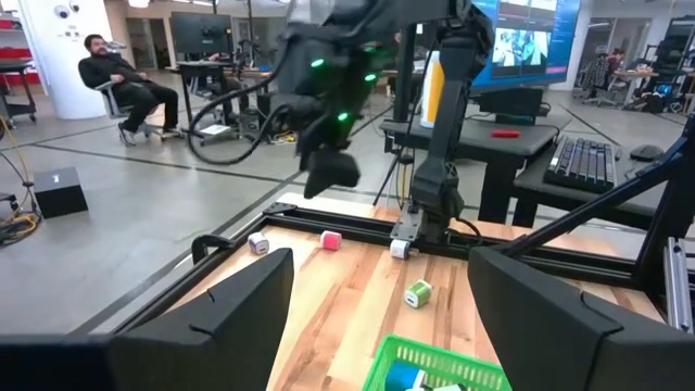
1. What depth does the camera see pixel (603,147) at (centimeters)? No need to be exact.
about 110 centimeters
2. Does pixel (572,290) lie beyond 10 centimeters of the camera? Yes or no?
no
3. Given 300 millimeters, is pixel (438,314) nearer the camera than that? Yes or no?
no
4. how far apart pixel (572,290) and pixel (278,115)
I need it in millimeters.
about 396 millimeters
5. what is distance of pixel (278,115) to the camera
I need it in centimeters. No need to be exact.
about 43 centimeters
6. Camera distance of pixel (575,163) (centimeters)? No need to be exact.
about 92 centimeters
